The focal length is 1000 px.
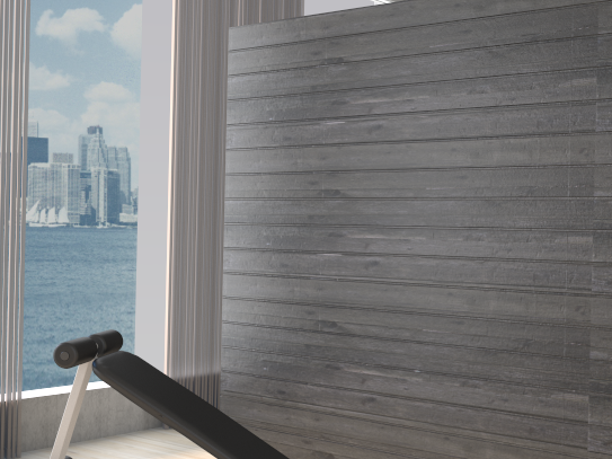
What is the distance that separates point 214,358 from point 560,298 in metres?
2.42

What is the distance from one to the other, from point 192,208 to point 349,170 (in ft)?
4.21

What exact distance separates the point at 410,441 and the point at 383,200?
108cm

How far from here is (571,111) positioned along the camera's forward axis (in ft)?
12.9

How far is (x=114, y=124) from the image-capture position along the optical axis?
34010mm

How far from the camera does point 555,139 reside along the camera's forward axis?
13.1 ft

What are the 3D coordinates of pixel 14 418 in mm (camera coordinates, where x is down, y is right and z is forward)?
(895, -1380, 4717)

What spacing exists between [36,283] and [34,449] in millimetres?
29255

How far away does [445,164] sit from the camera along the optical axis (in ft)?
14.1

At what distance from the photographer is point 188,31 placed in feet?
18.2

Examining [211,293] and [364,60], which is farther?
[211,293]

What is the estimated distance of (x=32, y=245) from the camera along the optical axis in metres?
33.1

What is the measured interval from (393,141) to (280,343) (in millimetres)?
1157

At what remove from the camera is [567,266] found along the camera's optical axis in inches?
155

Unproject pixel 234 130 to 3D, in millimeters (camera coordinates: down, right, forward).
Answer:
(-506, -362, 5103)

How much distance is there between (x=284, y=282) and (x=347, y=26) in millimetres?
1258

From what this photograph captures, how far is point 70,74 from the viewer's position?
33509 millimetres

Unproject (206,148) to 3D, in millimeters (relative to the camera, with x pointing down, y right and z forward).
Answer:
(-461, -564, 5687)

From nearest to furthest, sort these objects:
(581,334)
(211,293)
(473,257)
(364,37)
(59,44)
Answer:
1. (581,334)
2. (473,257)
3. (364,37)
4. (211,293)
5. (59,44)

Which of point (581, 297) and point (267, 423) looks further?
point (267, 423)

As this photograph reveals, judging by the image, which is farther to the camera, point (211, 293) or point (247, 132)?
point (211, 293)

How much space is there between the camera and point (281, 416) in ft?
16.0

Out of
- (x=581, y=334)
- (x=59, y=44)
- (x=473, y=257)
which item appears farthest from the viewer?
(x=59, y=44)
